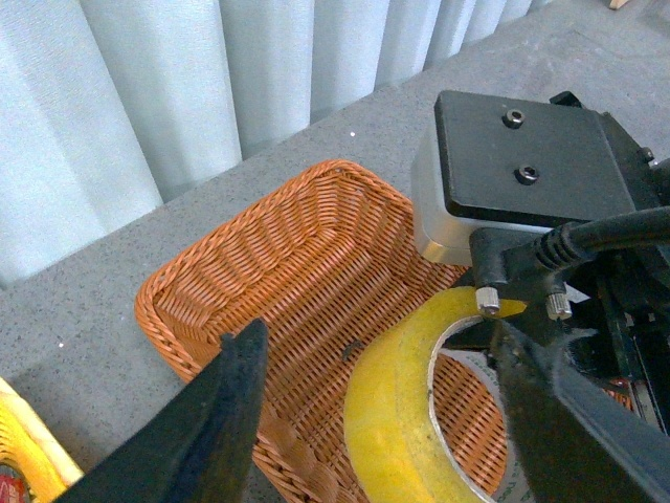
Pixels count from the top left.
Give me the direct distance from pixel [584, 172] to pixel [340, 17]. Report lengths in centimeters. Just about 44.4 centimeters.
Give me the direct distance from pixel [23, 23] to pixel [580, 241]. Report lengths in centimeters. Just about 34.4 centimeters.
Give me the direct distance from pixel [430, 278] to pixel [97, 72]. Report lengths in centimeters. Just about 32.9 centimeters.
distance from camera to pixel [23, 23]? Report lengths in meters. It's 0.269 meters away.
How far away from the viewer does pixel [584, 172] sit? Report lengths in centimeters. 14.4 centimeters or so.
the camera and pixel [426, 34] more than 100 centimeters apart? no
